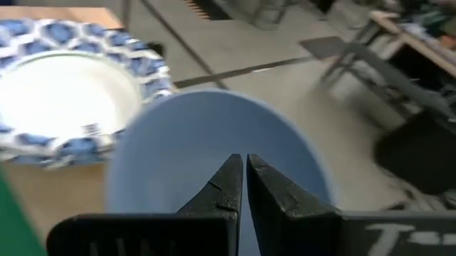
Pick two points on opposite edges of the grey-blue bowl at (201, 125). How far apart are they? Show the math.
Physical size ≈ 13.8 cm
Opposite edges: (113, 156), (307, 143)
Size in pixels = √((307 − 113)² + (156 − 143)²) = 194 px
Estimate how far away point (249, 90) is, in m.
2.003
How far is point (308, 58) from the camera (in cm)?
288.0
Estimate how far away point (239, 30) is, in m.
2.672
